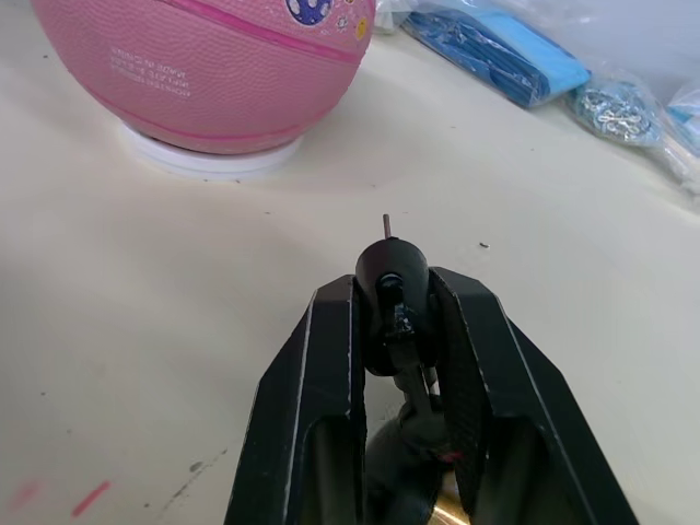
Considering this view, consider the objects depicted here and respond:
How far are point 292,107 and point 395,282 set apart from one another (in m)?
0.151

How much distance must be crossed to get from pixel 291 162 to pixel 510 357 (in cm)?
25.1

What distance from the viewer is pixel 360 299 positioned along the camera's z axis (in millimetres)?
88

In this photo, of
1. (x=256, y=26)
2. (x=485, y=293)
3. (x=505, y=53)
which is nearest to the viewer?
(x=485, y=293)

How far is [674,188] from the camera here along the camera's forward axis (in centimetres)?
43.8

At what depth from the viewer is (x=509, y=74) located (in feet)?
1.441

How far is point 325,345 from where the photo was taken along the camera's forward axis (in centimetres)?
6.9

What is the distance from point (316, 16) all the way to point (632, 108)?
0.391 m

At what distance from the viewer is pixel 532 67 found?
419 mm

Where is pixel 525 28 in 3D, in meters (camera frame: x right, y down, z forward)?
(0.192, -0.253, 0.470)

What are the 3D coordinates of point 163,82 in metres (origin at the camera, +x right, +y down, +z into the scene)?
(-0.078, -0.073, 0.177)

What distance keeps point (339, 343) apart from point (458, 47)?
0.489m

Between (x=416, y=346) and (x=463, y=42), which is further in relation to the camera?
(x=463, y=42)

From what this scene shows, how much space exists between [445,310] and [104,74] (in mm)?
179

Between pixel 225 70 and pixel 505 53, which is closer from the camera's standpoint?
pixel 225 70

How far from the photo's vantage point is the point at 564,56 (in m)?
0.454

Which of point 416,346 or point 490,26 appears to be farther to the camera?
point 490,26

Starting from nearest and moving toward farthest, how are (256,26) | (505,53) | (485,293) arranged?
(485,293) < (256,26) < (505,53)

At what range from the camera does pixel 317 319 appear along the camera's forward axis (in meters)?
0.075

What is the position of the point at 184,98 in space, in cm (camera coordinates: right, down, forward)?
(-7.2, -6.9, 18.5)

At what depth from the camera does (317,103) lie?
21.9 cm

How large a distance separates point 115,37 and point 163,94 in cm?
2.6

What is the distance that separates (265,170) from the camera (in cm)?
28.1
